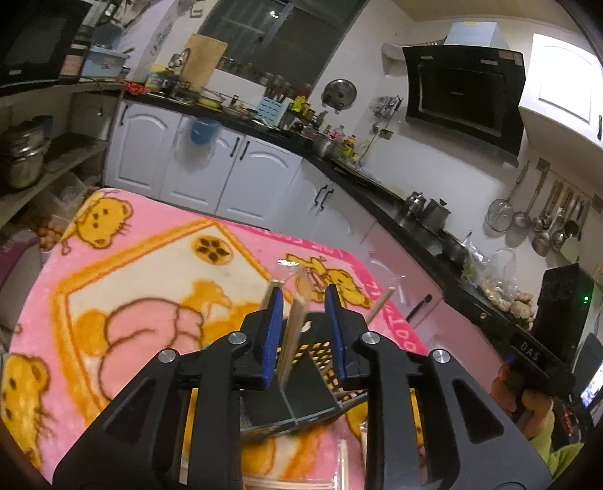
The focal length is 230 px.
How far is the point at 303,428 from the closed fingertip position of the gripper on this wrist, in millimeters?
226

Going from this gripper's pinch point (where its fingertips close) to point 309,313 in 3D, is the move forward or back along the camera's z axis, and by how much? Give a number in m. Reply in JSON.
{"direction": "forward", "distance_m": 0.057}

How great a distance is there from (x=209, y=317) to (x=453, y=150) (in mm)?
1461

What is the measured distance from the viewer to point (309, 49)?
1528 millimetres

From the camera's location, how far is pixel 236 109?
143.1cm

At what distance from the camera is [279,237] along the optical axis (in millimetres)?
634

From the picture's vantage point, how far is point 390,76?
1.666m

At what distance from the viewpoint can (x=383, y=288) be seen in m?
0.733

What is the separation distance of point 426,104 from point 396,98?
0.515m

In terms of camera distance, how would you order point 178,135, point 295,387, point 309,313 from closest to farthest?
point 309,313 < point 295,387 < point 178,135

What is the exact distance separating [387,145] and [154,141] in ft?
5.305

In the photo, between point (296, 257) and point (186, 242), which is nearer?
point (186, 242)

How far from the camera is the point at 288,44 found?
1469 millimetres

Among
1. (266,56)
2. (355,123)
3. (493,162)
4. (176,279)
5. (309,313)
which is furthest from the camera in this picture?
(355,123)

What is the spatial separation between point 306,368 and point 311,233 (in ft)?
3.333

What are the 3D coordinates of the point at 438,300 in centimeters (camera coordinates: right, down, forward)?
(38.1, 16.7, 55.1)

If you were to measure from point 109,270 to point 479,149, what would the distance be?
1.564 metres

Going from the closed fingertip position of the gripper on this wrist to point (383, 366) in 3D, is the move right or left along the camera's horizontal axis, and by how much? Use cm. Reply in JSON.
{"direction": "right", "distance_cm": 2.6}

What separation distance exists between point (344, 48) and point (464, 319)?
218.0cm

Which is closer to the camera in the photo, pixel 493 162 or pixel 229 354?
pixel 229 354

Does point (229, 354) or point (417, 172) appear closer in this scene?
point (229, 354)

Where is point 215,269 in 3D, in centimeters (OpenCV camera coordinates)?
(-15.9, 5.4, 40.8)

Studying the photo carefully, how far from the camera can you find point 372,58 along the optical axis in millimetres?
1608

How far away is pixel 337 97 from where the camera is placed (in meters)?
1.741

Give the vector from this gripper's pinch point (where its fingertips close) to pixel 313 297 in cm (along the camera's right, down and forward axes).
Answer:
(2.7, 8.5, 34.8)

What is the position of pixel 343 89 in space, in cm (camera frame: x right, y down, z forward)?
(36.3, -130.7, 168.7)

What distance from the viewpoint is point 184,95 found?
1.309m
